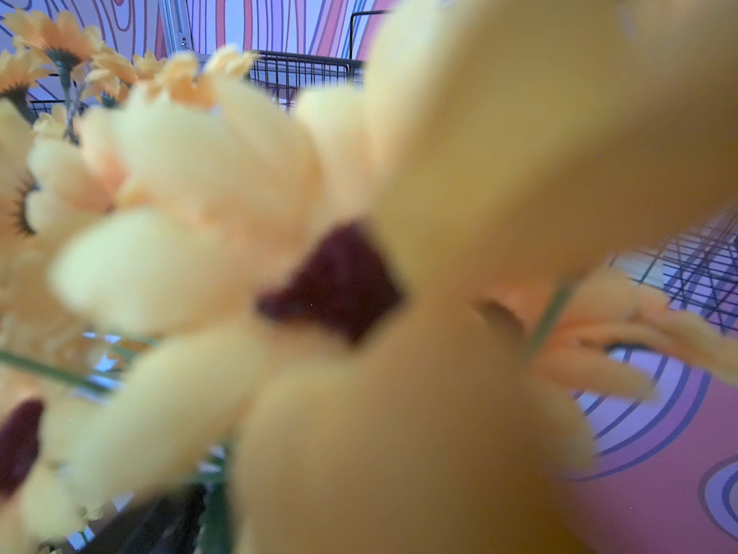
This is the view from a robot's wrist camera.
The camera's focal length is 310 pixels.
Measure how far the spot at [699, 386] and the spot at [250, 26] are from each other.
1: 150 mm 2: 252 mm 3: 422 mm 4: 709 mm
Answer: 4
Please give distance of the spot at [687, 419] from the spot at [652, 484].
1: 43 mm 2: 89 mm
Answer: 2
Quick one: depth of the spot at [687, 419]?
1: 334 mm 2: 172 mm
Answer: 1
Who's farther from the camera here, the spot at [658, 436] or the spot at [250, 26]?
1: the spot at [250, 26] 2: the spot at [658, 436]
Answer: 1
